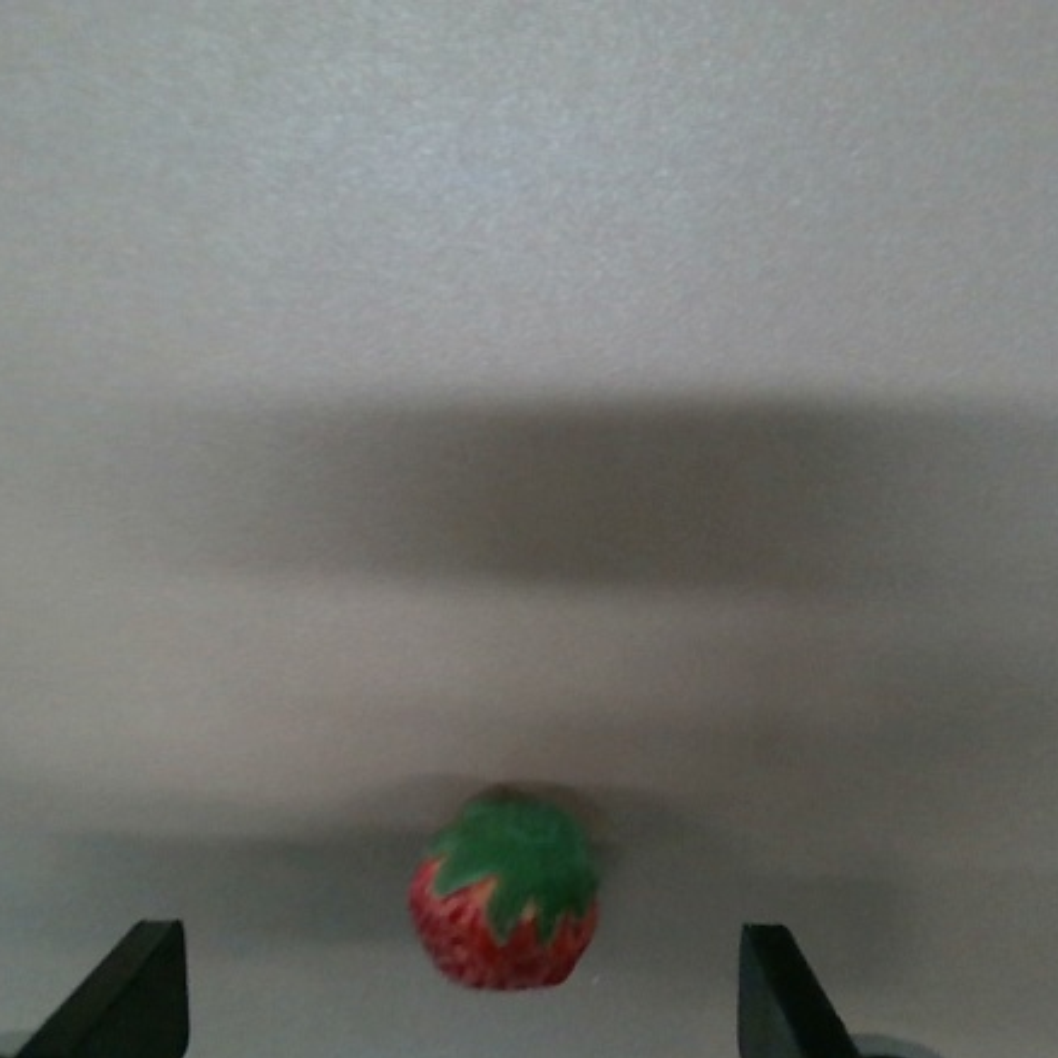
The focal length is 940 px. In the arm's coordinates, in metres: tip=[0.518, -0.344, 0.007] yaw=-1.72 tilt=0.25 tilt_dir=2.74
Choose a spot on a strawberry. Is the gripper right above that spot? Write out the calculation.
Strawberry: at (503, 892)
Where the gripper would land: (465, 944)
Error right in the image ~ 0.008 m
Error up in the image ~ 0.017 m
Image right, in the arm's axes = (cos(yaw), sin(yaw)) = (cos(-1.72), sin(-1.72)) = (-0.149, -0.989)
Image up, in the arm's axes = (-sin(yaw), cos(yaw)) = (0.989, -0.149)
Move = error right * image right + error up * image up = 0.008 * (-0.149, -0.989) + 0.017 * (0.989, -0.149) = (0.016, -0.010) m
Goal = tip + move = (0.518, -0.344) + (0.016, -0.010) = (0.534, -0.354) m
Length of the move = sqrt(0.016**2 + (-0.010)**2) = 0.019 m
Lined up (within 0.02 m)? 0.019 < 0.02, so yes
